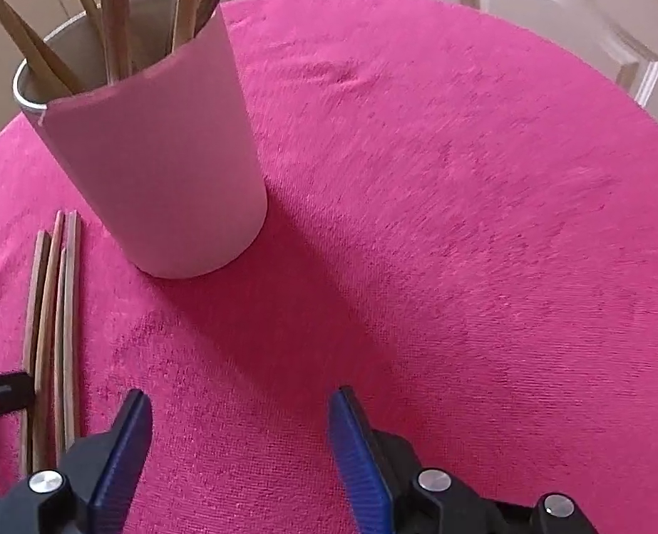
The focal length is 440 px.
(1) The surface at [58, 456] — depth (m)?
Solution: approximately 0.149 meters
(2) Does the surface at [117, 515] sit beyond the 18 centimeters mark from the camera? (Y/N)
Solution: N
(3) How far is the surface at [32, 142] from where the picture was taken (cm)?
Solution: approximately 25.8 centimeters
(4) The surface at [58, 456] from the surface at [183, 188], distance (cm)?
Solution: approximately 12.7 centimeters
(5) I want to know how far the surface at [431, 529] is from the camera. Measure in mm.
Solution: approximately 70 millimeters
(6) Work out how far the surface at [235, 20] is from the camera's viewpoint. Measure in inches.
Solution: approximately 12.5 inches
